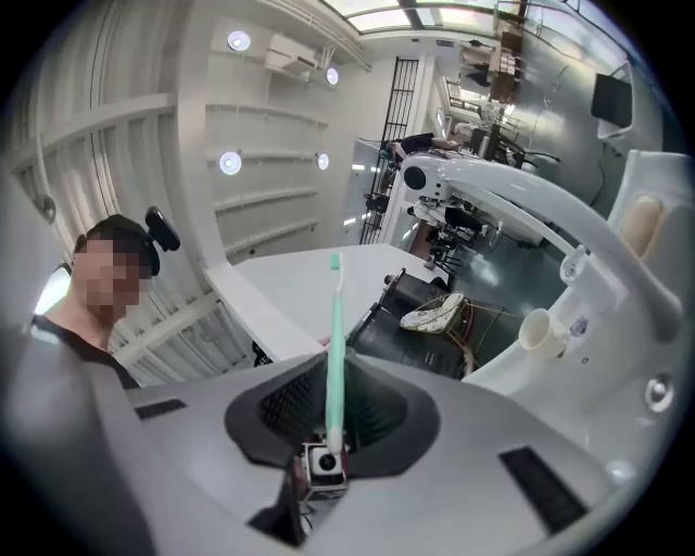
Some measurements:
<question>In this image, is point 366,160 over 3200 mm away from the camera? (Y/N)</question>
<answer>Y</answer>
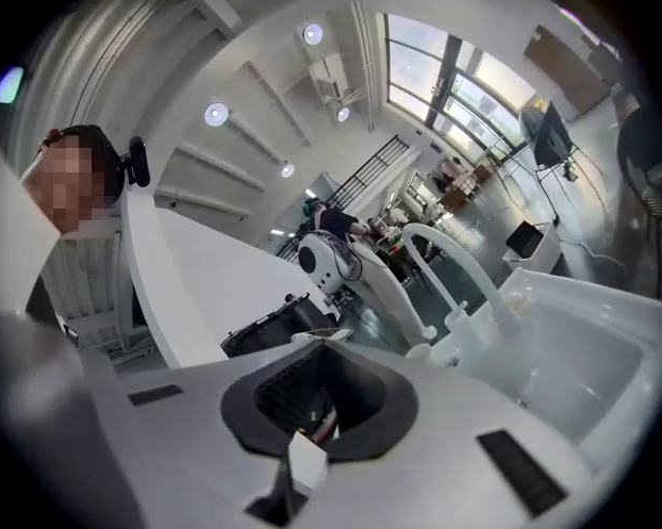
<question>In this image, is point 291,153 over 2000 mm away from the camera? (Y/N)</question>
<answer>Y</answer>
